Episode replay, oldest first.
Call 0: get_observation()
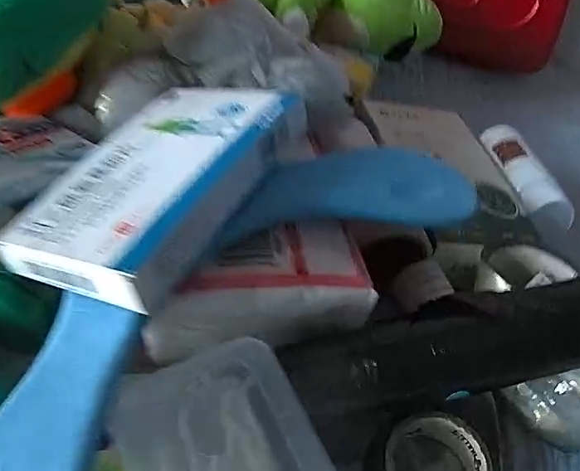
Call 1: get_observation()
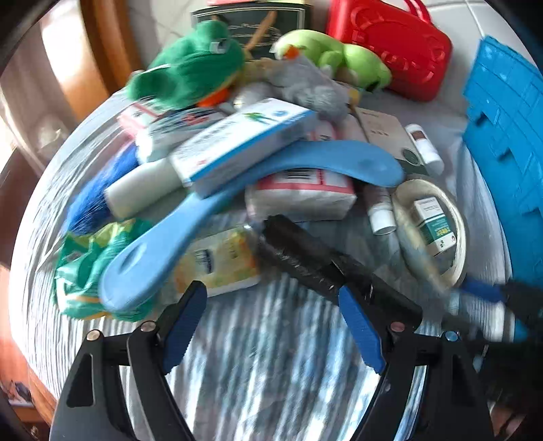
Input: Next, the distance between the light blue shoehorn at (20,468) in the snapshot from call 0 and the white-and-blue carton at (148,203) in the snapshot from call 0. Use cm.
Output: 9.0 centimeters
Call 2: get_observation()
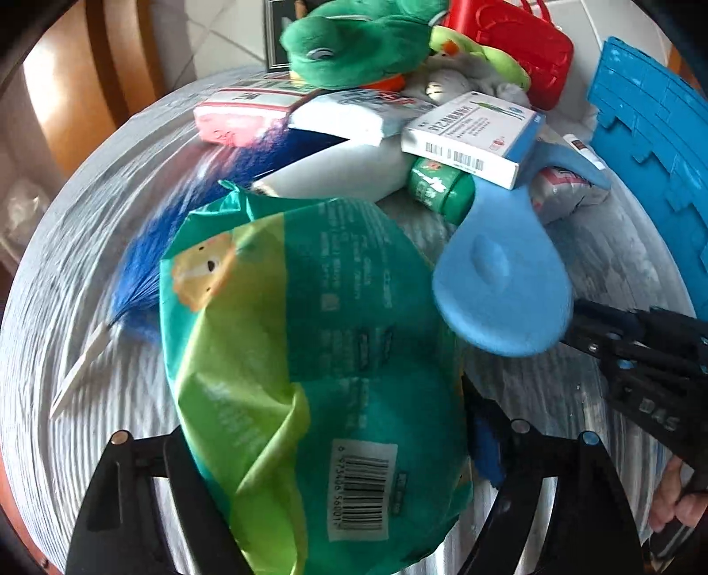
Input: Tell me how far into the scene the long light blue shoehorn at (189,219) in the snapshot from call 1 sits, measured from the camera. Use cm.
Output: 13.6 centimeters
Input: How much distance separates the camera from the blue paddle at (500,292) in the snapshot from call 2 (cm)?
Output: 7.9 centimeters
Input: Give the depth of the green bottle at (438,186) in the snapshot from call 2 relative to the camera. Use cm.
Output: 15.1 centimeters
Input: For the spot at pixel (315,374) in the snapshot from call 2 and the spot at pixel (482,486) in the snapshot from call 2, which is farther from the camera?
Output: The spot at pixel (482,486) in the snapshot from call 2
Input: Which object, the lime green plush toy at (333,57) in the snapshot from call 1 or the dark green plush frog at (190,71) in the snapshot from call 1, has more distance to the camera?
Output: The lime green plush toy
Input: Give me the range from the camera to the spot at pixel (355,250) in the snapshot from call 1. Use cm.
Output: 18.4 centimeters
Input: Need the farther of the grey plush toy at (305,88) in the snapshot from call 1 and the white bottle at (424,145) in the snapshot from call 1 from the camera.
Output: The white bottle
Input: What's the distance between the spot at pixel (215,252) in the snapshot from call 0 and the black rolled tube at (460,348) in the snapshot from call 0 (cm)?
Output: 9.3 centimeters
